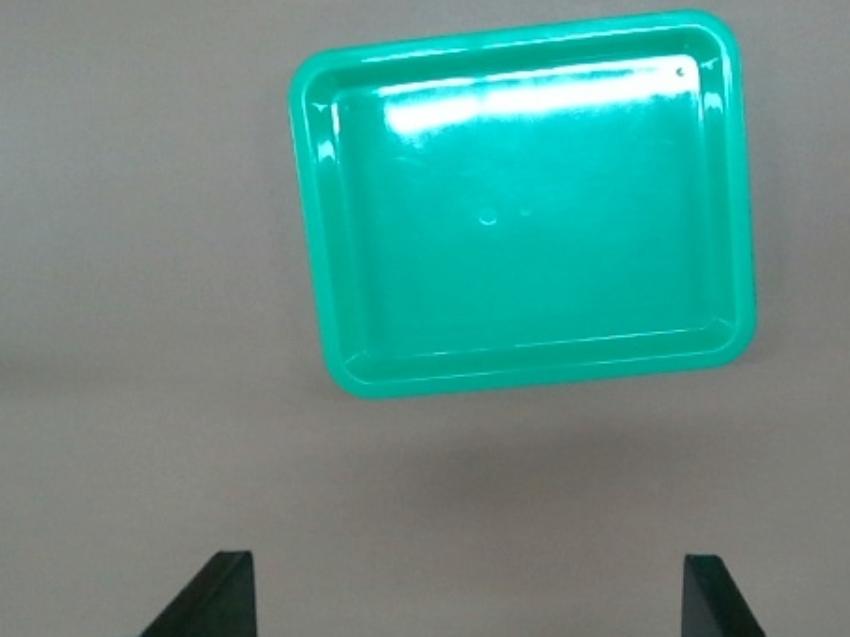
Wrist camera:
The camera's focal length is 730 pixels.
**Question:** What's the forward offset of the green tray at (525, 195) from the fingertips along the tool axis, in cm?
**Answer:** 41.5

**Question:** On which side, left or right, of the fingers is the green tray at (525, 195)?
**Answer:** right

